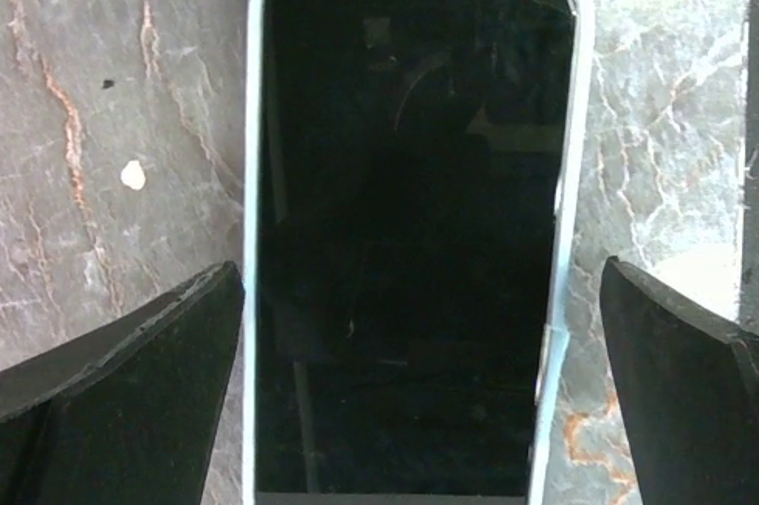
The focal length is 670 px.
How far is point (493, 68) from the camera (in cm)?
14.8
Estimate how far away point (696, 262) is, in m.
0.159
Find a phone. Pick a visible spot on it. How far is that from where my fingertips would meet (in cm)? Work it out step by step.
Where the fingertips would meet: at (422, 279), depth ≈ 14.9 cm
Phone: at (422, 42), depth ≈ 14.9 cm
Forward = object depth − fingertip depth = 14.9 − 14.9 = 0.0 cm
Right of the fingertips ≈ 0.0 cm
Down from the fingertips ≈ -5.3 cm
Distance = √(forward² + right² + down²) = √(0.0² + 0.0² + (-5.3)²) = 5.3 cm
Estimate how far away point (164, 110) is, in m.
0.168
